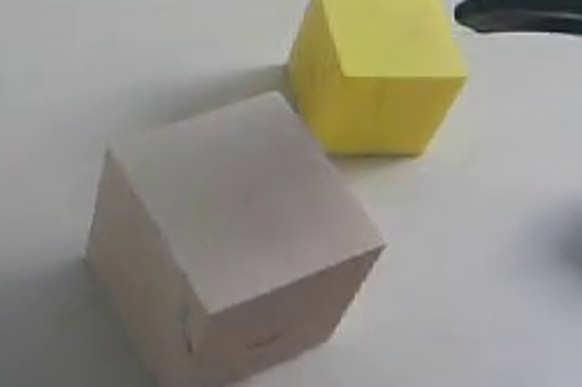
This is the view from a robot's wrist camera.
If the robot finishes with the large pale wooden cube located at x=233, y=249 and moves on to the yellow cube located at x=376, y=68, is its sideways motion in the image to the left or right?
=> Right.
If someone pokes the left side of the yellow cube located at x=376, y=68 from the camera's perspective, does it slide farther or closer with respect to the large pale wooden cube located at x=233, y=249?
=> Farther.
Discarding the one that sits lower in the picture, which of the large pale wooden cube located at x=233, y=249 or the yellow cube located at x=376, y=68 is kept?
=> The yellow cube.
